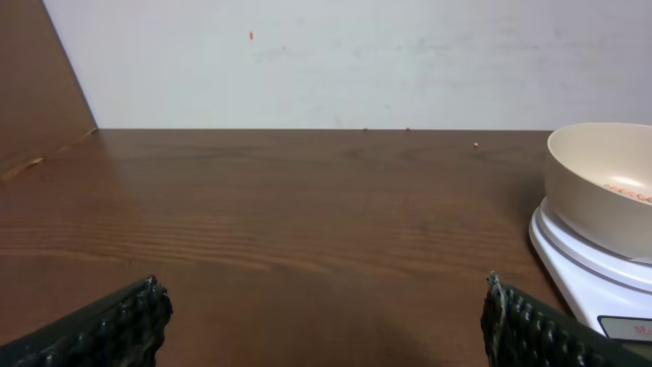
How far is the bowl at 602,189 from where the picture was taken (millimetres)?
243 millimetres

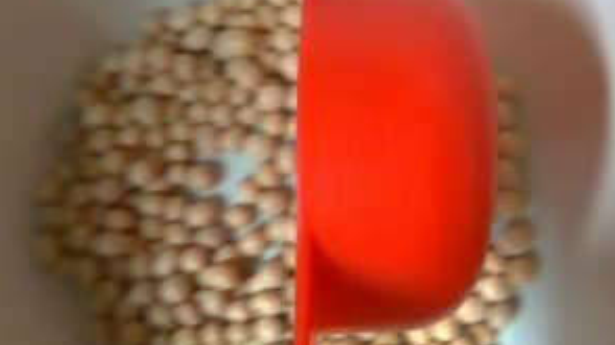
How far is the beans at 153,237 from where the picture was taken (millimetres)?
164 millimetres

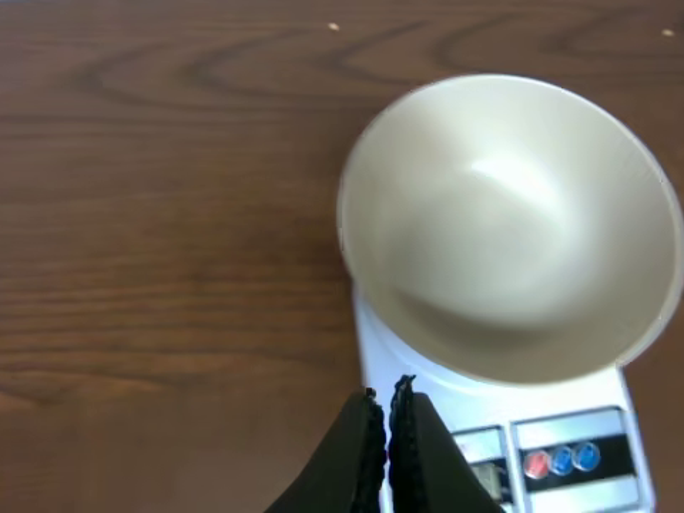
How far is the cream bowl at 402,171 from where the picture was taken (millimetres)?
267 millimetres

